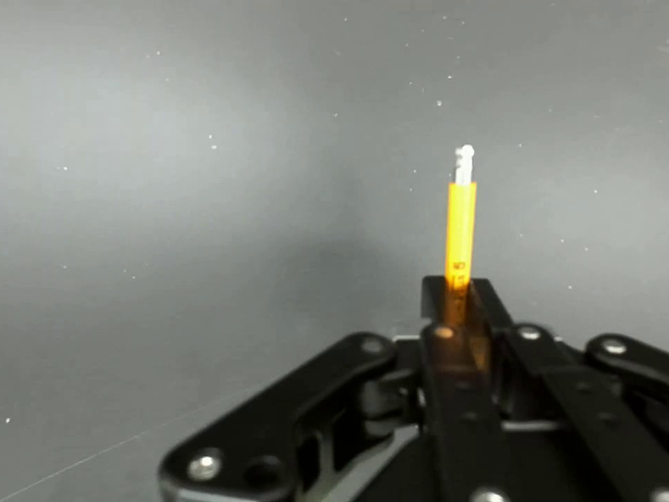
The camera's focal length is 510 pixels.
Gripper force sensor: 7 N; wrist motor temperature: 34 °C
Straight-line distance, the surface at (566, 40) to the spot at (461, 224)? I need it in meters. Answer in JSON.
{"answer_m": 0.137}

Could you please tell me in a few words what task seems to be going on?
Gripping a thin stick-like object.

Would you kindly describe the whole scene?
A black gripper with metal screws reaches in from the bottom of the view, holding a slim yellow-orange stick with a whitish tip. Behind it is a plain grey surface scattered with small white specks, with a thin pale line near the lower left.

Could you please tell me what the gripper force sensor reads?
The gripper force sensor reads 7 N.

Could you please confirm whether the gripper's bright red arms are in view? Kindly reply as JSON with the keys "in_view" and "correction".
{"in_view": false, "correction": "The gripper's arms are in view, but they are black rather than bright red."}

The surface at (570, 306) and the spot at (461, 224): which of them is farther from the lens? Answer in JSON.
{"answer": "surface at (570, 306)"}

